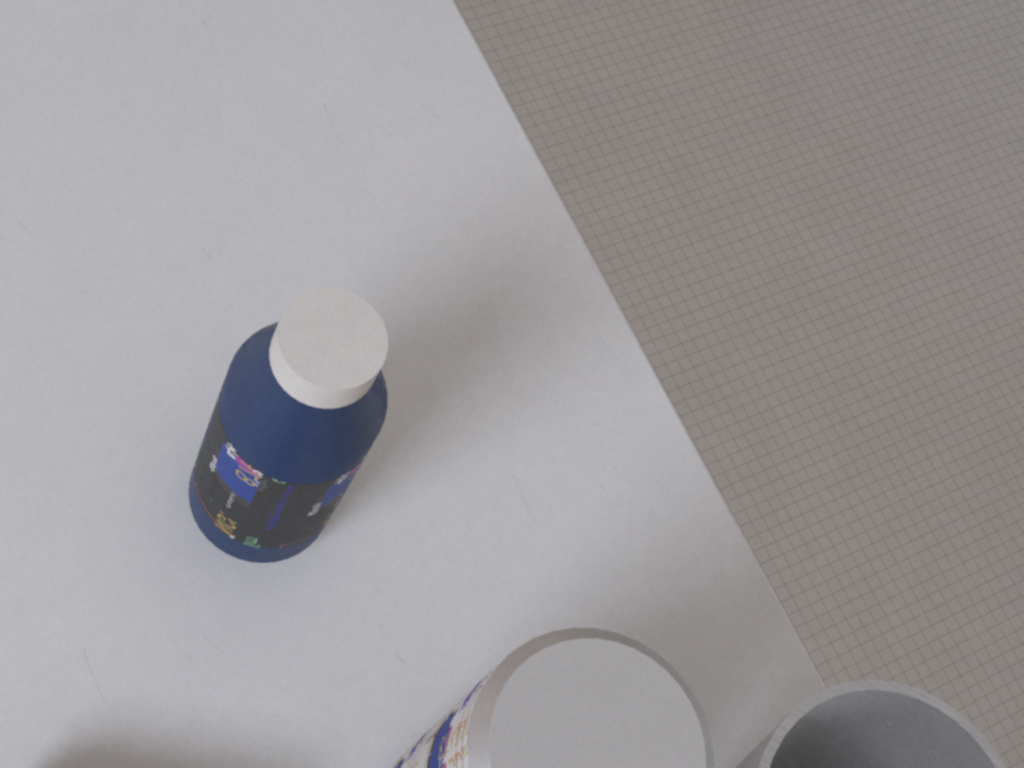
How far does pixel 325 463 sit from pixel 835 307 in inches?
47.87

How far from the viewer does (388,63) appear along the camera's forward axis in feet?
2.19

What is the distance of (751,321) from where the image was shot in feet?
5.35

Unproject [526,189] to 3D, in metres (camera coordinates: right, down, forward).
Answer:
(0.005, -0.072, 0.663)

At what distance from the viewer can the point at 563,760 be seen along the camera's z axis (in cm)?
45.1

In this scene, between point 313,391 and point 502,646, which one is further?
point 502,646

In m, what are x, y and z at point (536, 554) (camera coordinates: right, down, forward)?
(0.008, 0.057, 0.606)

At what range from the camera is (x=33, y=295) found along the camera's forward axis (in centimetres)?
59.2

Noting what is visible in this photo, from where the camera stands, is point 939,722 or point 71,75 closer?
point 939,722

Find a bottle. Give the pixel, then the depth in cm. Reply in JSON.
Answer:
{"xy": [291, 427], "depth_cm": 49.3}

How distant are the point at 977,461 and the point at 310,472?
1233mm

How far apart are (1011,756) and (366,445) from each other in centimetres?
115.9

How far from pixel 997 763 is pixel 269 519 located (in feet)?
0.73

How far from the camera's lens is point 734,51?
5.747 ft

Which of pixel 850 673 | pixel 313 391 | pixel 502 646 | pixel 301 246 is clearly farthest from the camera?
pixel 850 673

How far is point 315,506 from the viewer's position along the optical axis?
21.08 inches

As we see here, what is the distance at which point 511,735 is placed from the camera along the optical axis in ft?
1.47

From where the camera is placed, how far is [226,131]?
25.08 inches
